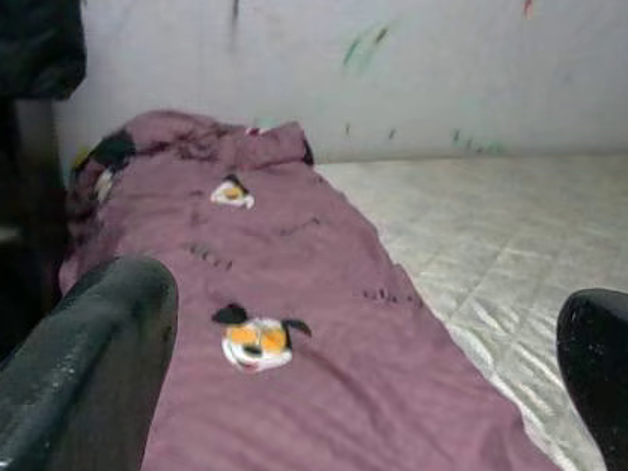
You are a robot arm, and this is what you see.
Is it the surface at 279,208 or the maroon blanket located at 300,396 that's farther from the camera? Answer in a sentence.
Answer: The farther one is the surface at 279,208.
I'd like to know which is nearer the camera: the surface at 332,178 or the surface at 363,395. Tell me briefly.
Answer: Going with the surface at 363,395.
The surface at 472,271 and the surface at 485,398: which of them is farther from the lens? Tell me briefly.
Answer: Probably the surface at 472,271.
